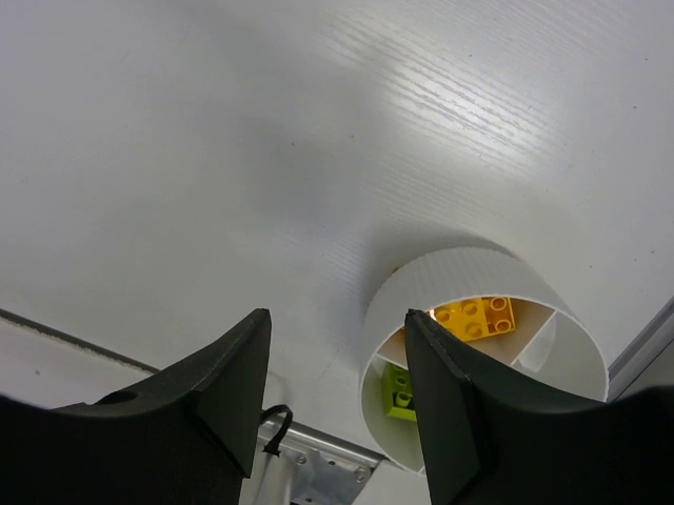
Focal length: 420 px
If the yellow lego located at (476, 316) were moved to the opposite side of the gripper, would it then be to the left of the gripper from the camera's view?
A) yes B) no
A
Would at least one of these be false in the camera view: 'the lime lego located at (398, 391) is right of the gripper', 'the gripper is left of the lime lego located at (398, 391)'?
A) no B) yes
A
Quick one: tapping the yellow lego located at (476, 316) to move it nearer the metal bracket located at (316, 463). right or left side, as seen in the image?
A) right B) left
A
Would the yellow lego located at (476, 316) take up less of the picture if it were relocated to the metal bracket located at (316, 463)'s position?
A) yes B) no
A
